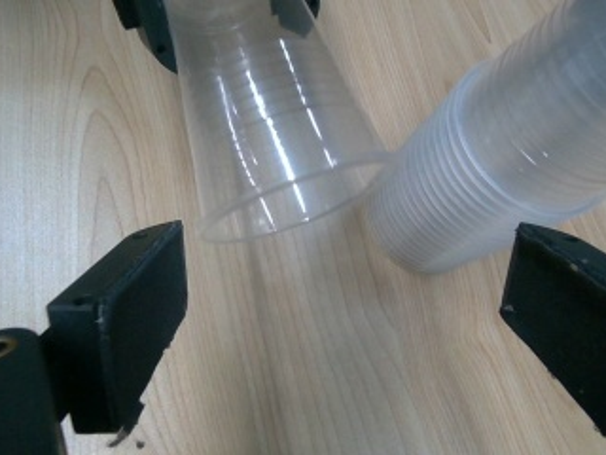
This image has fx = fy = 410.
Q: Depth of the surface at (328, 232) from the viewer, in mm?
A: 224 millimeters
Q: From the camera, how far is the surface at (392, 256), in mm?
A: 222 millimeters
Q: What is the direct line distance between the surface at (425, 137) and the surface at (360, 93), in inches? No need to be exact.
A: 4 inches
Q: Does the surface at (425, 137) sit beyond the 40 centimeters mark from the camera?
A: No
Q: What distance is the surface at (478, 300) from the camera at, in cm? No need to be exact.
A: 23 centimeters
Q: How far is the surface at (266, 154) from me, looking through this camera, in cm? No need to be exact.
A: 13 centimeters
